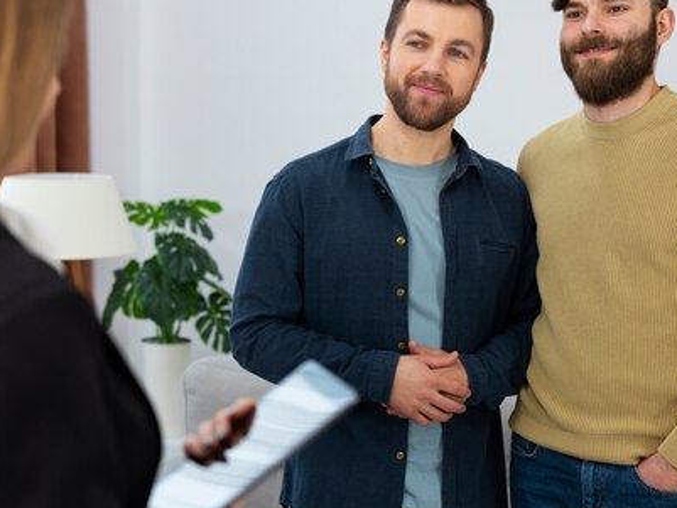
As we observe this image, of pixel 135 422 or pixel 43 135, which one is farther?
pixel 43 135

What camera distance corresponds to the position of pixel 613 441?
2093mm

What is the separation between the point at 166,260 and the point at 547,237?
6.99 ft

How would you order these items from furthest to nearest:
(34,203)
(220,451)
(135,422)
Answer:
1. (34,203)
2. (220,451)
3. (135,422)

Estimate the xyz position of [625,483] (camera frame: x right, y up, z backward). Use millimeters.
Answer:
(504, -404, -2081)

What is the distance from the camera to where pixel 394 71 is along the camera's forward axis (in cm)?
219

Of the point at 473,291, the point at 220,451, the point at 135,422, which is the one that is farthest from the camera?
the point at 473,291

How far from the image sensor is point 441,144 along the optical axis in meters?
2.22

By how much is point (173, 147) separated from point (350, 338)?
257 cm

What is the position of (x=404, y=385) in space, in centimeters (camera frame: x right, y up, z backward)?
(11, -23, -202)

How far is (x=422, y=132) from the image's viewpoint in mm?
2187

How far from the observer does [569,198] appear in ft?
7.16

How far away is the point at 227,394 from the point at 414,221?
48.1 inches

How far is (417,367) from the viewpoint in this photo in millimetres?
2026

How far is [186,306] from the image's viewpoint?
4.12m

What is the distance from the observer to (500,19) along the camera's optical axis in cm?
404

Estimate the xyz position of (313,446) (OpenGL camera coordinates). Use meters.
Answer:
(-0.05, -0.36, -2.17)

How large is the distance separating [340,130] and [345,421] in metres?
2.30

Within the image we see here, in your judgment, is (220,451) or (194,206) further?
(194,206)

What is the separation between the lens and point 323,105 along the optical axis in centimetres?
433

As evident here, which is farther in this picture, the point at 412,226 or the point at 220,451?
the point at 412,226

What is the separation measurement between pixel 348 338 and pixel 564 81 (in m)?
2.15

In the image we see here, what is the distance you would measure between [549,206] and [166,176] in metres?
2.61
